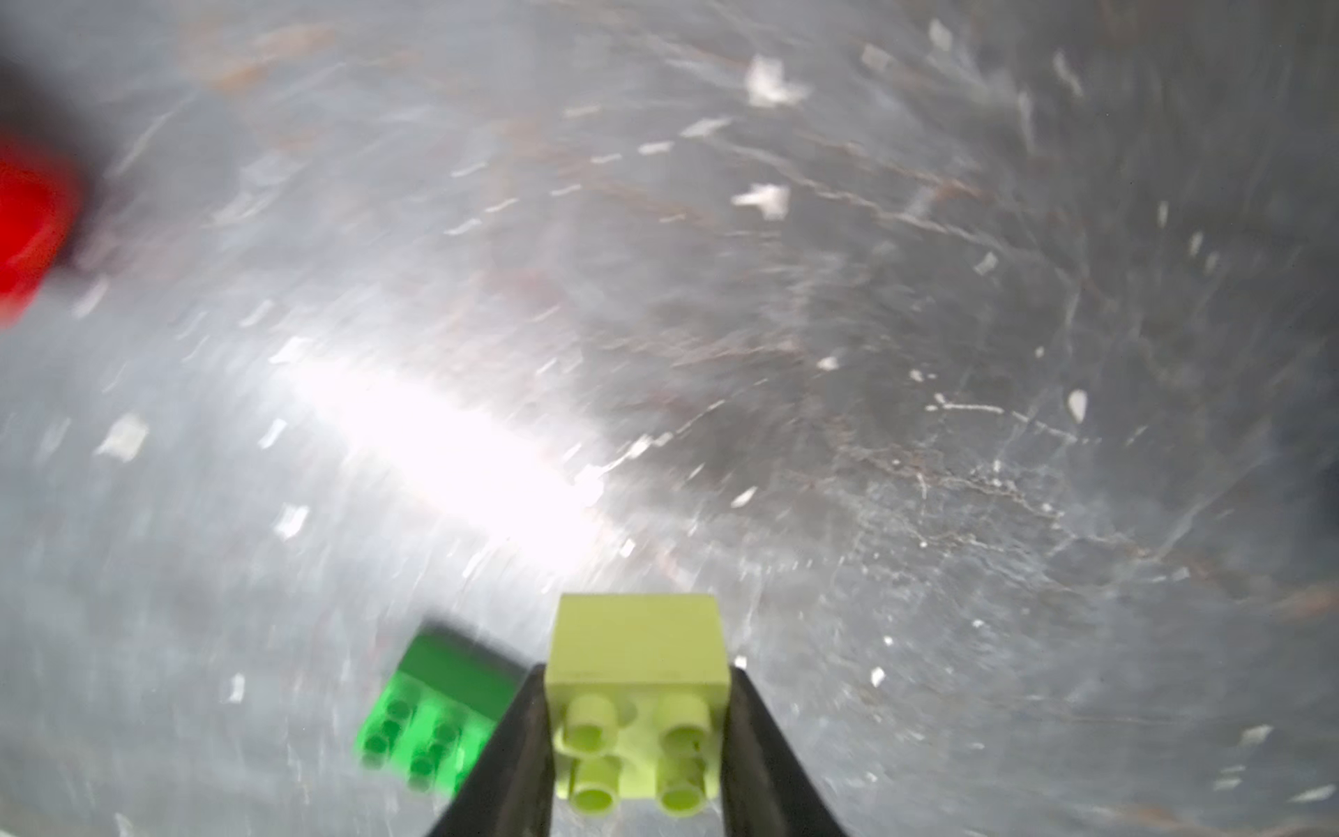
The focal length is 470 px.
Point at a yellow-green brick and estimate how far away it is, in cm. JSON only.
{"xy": [639, 669], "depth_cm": 8.1}
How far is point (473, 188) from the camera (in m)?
0.122
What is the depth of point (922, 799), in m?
0.189
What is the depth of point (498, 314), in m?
0.131
